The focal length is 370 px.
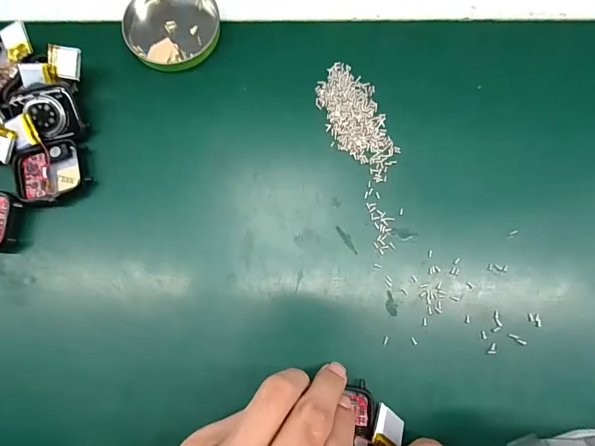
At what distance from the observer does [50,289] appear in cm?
22.0

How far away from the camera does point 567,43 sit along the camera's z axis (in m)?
0.271

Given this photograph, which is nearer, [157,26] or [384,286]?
[384,286]

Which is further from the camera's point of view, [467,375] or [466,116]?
[466,116]

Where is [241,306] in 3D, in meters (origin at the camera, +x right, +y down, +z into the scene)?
(-0.034, 0.050, 0.219)

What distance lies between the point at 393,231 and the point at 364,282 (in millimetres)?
36

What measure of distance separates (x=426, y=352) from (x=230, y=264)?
4.97 inches

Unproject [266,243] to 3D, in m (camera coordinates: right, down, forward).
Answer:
(-0.020, 0.013, 0.230)

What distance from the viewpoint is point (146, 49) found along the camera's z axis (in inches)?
10.04

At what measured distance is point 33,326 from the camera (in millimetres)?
218

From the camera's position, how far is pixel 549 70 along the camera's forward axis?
10.45 inches

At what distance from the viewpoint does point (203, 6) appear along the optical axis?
0.267 metres

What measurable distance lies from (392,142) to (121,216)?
0.595ft

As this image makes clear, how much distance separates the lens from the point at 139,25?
0.257 metres

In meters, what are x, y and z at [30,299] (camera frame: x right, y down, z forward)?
(-0.166, 0.048, 0.220)

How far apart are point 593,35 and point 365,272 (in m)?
0.235

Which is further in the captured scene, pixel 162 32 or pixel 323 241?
pixel 162 32

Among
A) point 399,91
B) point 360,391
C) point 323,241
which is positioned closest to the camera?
point 360,391

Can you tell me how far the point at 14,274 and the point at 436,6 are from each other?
336 millimetres

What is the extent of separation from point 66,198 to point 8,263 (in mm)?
56

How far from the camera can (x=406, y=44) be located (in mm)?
264

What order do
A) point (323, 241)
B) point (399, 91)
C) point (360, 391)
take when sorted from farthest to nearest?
point (399, 91)
point (323, 241)
point (360, 391)

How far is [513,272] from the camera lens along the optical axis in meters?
0.229
